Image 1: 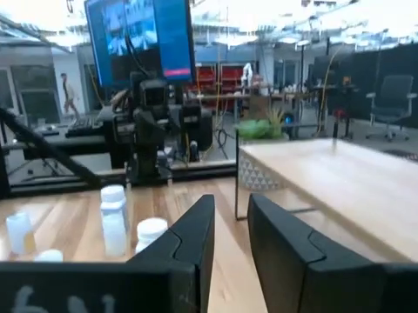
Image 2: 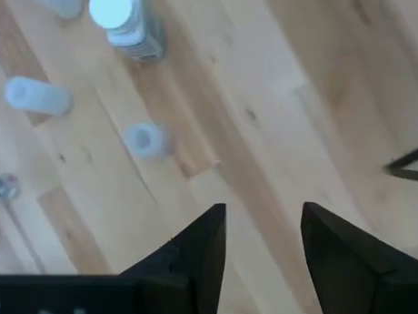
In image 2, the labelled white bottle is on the left.
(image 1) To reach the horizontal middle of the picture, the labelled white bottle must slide right.
